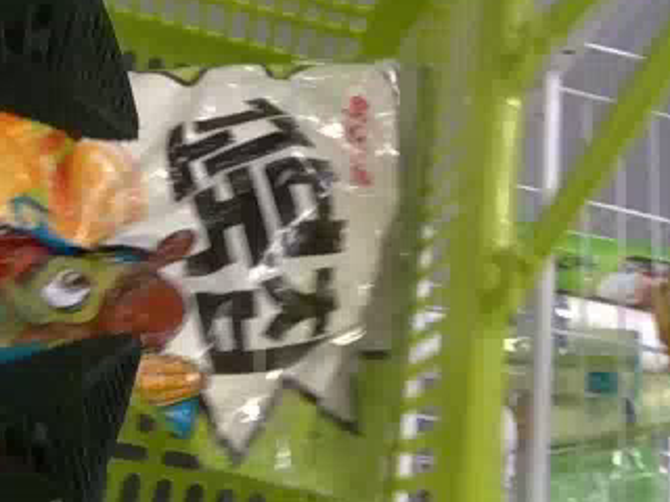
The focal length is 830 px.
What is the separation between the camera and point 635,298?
0.709 metres

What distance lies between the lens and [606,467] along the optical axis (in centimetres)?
65.7

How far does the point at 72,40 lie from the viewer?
163mm

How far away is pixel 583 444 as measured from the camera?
0.662 meters

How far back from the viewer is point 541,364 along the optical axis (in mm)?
454
